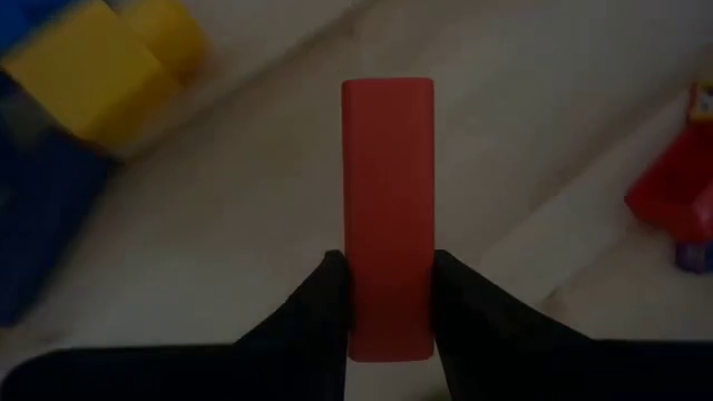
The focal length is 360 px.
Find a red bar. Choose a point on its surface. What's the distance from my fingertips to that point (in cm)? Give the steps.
Where the fingertips would meet: at (392, 267), depth ≈ 11.0 cm
Red bar: at (387, 105), depth ≈ 8.9 cm
Forward = object depth - fingertip depth = 8.9 - 11.0 = -2.1 cm
Right of the fingertips ≈ -0.3 cm
Down from the fingertips ≈ -4.3 cm
Distance = √(forward² + right² + down²) = √((-2.1)² + (-0.3)² + (-4.3)²) = 4.8 cm
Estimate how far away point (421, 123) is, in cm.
8.9
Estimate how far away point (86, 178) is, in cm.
14.9
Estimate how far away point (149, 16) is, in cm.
13.1
